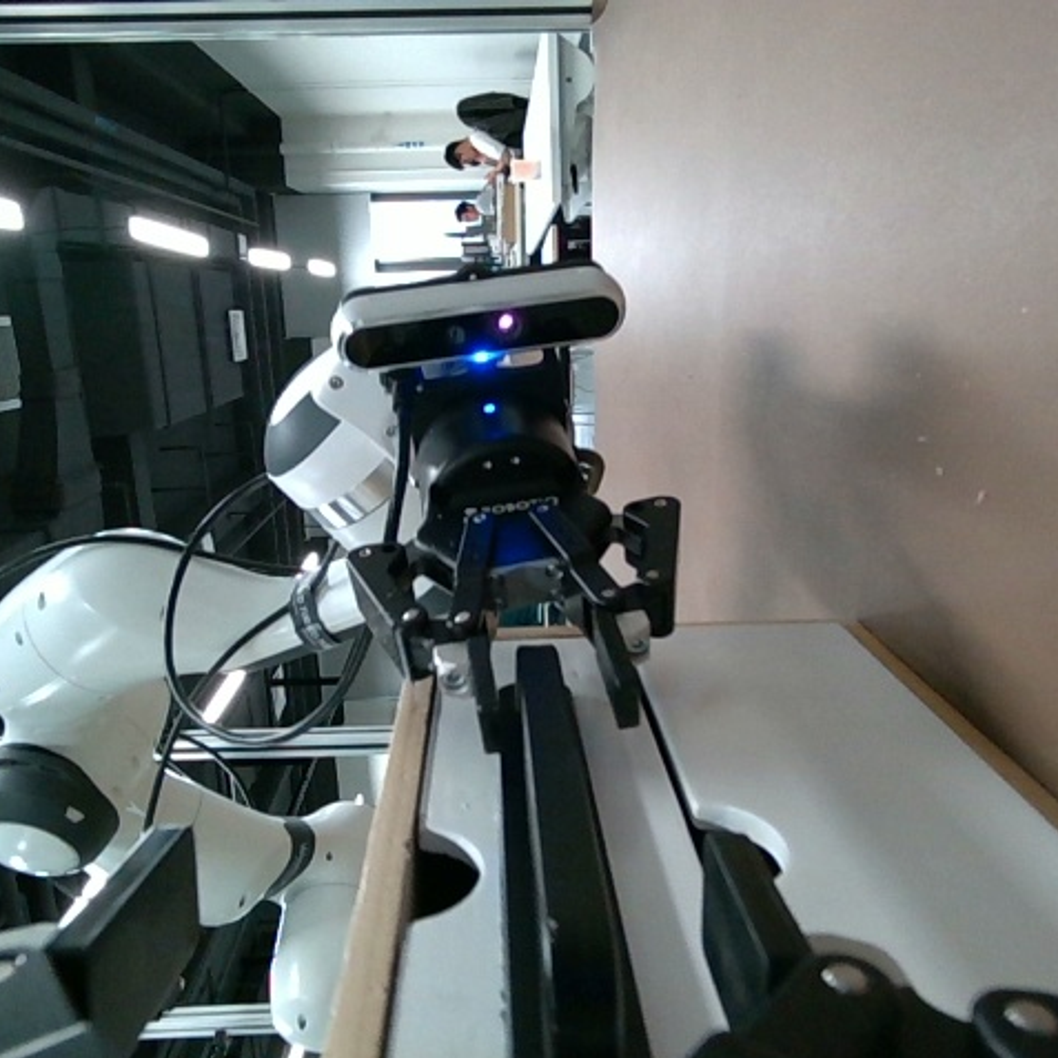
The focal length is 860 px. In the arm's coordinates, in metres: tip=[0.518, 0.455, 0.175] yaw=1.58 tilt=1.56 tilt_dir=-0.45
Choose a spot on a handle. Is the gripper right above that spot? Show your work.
Handle: pixel (555, 843)
Spot straight below the gripper: right of the picture
Error right in the picture ≈ 0.000 m
Error up in the picture ≈ -0.011 m
Picture right, in the arm's axes = (cos(yaw), sin(yaw)) = (cos(1.58), sin(1.58)) = (-0.009, 1.000)
Picture up, in the arm's axes = (-sin(yaw), cos(yaw)) = (-1.000, -0.009)
Move = error right × picture right + error up × picture up = 0.000 × (-0.009, 1.000) + (-0.011) × (-1.000, -0.009) = (0.011, 0.000) m
Goal = tip + move = (0.518, 0.455) + (0.011, 0.000) = (0.529, 0.455) m
Distance to move = √(0.011² + 0.000²) = 0.011 m
Lined up (within 0.02 m)? 0.011 < 0.02, so yes
